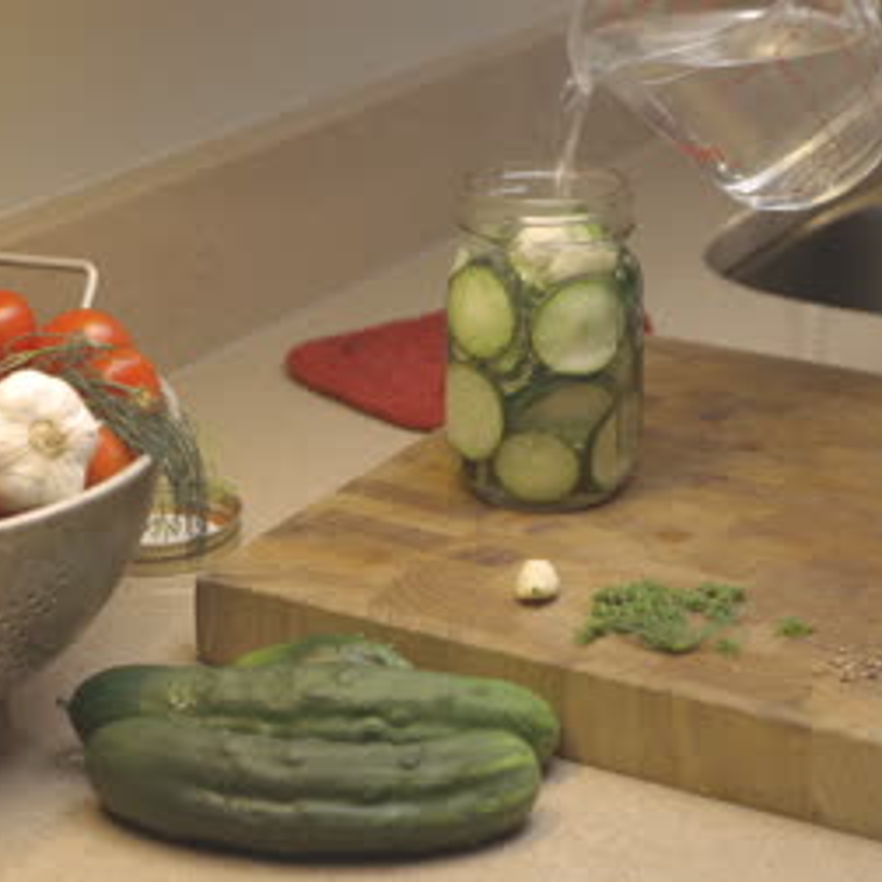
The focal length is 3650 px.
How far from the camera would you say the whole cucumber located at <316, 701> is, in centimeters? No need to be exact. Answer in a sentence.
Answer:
The whole cucumber located at <316, 701> appears at a camera distance of 154 cm.
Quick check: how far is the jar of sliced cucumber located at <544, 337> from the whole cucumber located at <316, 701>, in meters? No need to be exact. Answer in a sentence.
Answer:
The real-world distance between the jar of sliced cucumber located at <544, 337> and the whole cucumber located at <316, 701> is approximately 0.28 m.
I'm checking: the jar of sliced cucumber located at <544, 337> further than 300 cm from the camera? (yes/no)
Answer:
No
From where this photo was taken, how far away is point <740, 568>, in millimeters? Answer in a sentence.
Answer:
The distance between the lens and point <740, 568> is 1714 mm.
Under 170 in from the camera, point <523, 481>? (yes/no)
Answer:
Yes
